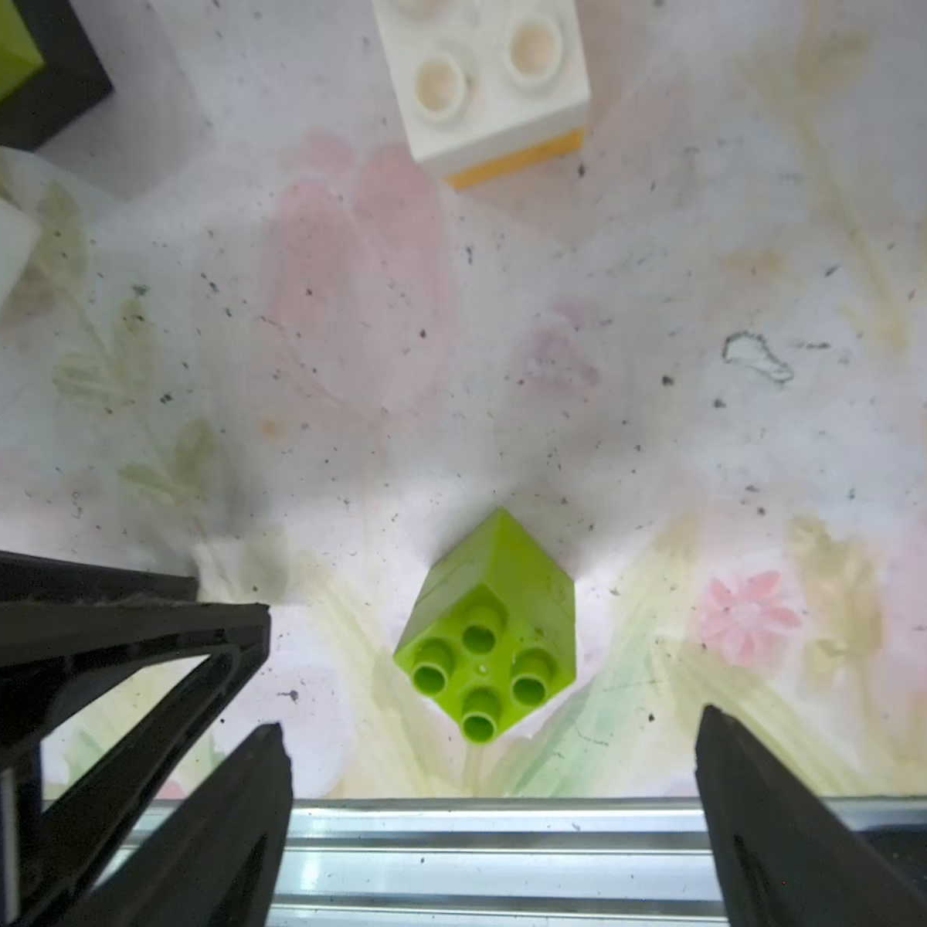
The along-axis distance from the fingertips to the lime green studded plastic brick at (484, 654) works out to 0.022m.
